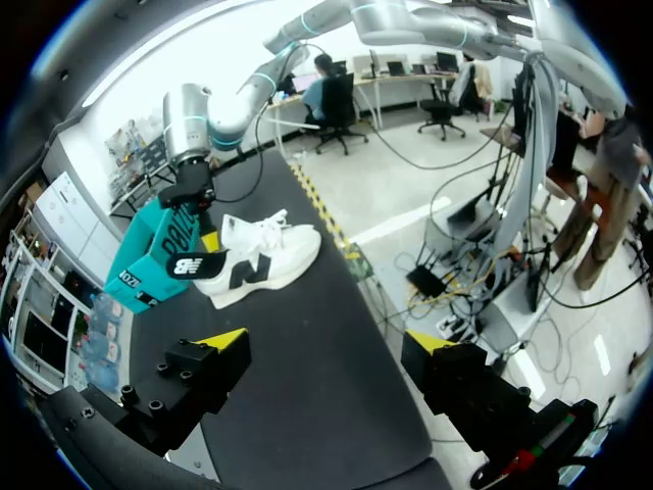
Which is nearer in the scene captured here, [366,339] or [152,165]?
[366,339]

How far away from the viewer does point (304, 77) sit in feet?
7.267

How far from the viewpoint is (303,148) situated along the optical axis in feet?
8.961

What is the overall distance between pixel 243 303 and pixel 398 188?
168.9 cm

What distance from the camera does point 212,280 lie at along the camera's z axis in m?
0.381

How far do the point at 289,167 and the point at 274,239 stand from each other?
1.559 feet

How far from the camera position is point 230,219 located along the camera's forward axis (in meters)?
0.356

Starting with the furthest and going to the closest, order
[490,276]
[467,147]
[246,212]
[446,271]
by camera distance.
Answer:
[467,147] > [446,271] > [490,276] > [246,212]

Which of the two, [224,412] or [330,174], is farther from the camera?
[330,174]

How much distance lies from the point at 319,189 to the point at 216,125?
167.2 cm

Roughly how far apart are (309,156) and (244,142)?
1203 millimetres

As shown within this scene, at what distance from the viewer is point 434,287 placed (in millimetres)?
984

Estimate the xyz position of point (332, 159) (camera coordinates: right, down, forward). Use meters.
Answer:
(0.058, -1.044, 2.328)

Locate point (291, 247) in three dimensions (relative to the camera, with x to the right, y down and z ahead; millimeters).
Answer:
(-71, -6, 424)

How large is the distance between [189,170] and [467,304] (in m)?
1.177

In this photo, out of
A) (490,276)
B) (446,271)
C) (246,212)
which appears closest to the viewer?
(246,212)

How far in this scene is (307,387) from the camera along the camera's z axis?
11.72 inches

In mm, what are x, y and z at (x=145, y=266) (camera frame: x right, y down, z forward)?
(-447, 40, 390)

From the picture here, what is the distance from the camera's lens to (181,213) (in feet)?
1.881

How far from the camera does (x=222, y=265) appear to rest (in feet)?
1.281

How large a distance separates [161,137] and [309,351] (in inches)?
122.90

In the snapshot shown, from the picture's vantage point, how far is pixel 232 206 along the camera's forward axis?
701mm

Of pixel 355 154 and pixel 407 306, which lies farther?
pixel 355 154
